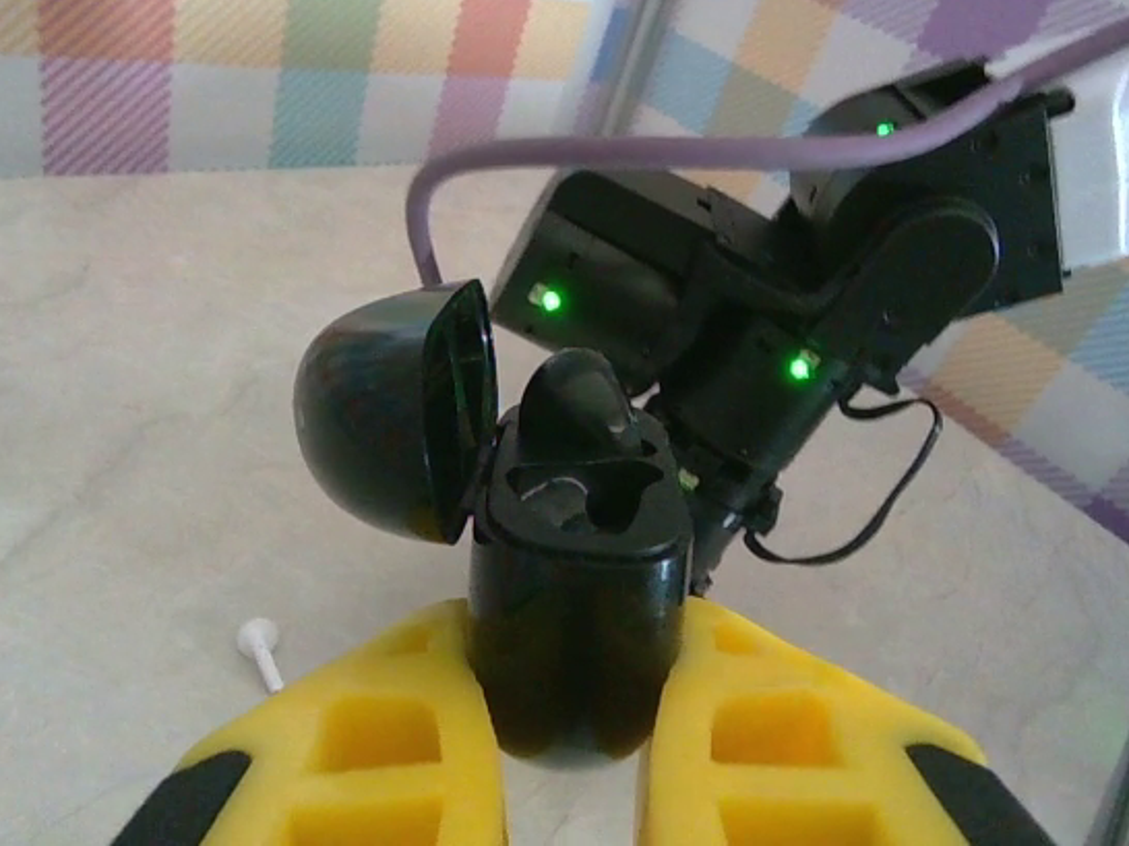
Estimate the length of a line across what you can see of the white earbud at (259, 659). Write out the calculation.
Real size ≈ 2.5 cm
Opposite edges: (255, 619), (262, 682)
Apparent size = sqrt((262 - 255)^2 + (682 - 619)^2) = 63 px
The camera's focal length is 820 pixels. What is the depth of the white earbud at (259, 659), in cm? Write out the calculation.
Distance from the camera = focal length * real size / apparent size = 820 * 2.5 / 63 = 32.5 cm
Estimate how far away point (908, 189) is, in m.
0.221
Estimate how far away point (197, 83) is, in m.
0.629
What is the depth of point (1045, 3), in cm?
67.9
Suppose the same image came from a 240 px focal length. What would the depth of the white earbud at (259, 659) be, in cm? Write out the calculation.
Distance from the camera = focal length * real size / apparent size = 240 * 2.5 / 63 = 9.5 cm
